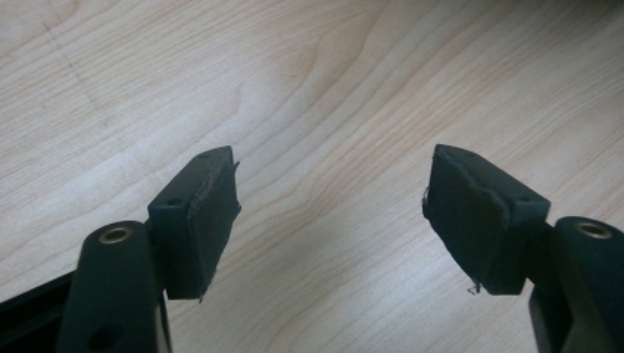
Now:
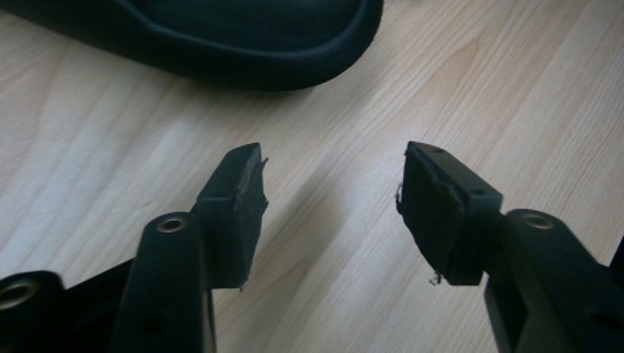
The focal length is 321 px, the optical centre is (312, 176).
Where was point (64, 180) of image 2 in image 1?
[373, 80]
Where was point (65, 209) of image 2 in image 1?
[371, 98]
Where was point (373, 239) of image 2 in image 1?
[575, 182]
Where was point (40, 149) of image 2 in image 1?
[363, 59]
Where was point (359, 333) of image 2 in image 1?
hidden
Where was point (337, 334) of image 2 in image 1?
hidden
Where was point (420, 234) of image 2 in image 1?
on the gripper
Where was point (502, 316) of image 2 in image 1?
on the gripper
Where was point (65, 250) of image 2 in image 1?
[367, 123]
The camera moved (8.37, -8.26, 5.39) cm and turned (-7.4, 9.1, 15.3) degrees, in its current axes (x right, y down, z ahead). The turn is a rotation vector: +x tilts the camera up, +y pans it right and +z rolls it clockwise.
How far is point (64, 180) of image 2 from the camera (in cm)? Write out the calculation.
Match in image 1: (373, 80)
Lens distortion: small
Without the rotation = (373, 80) rotated by (7.4, -9.1, -15.3) degrees = (290, 28)
Shift in x = 290 - 64 = 226 px
Pixels from centre = 290 - 312 = -22 px
Depth = (focal length · move right - pixels from centre · move ahead) / shift = (321 · 8.37 - (-22) · 5.39) / 226 = (2686.77 - (-118.58)) / 226 = 2805.35 / 226 = 12.4 cm
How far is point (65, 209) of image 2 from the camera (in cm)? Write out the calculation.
Match in image 1: (371, 98)
Lens distortion: small
Without the rotation = (371, 98) rotated by (7.4, -9.1, -15.3) degrees = (292, 47)
Shift in x = 292 - 65 = 227 px
Pixels from centre = 292 - 312 = -20 px
Depth = (focal length · move right - pixels from centre · move ahead) / shift = (321 · 8.37 - (-20) · 5.39) / 227 = (2686.77 - (-107.8)) / 227 = 2794.57 / 227 = 12.3 cm
